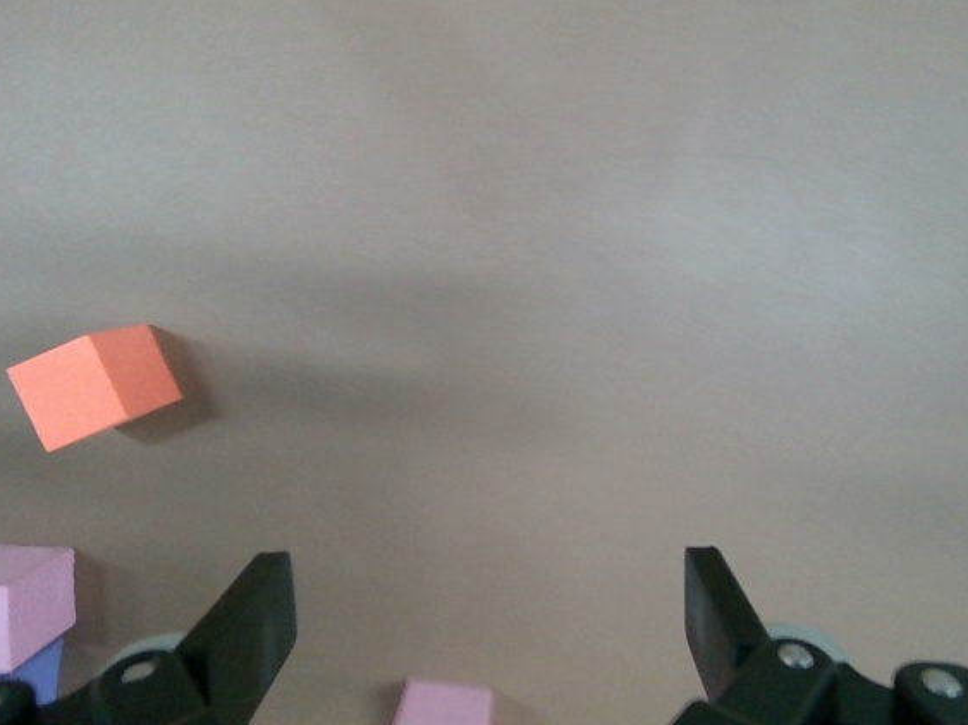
**Question:** Please check if the orange block near (95, 385)'s width goes beyond 1 inch. Answer yes or no.
**Answer:** Yes.

**Question:** Find the depth of the orange block near (95, 385). Use inches. Tell me briefly.
**Answer:** The camera sees the orange block near (95, 385) at a depth of 16.4 inches.

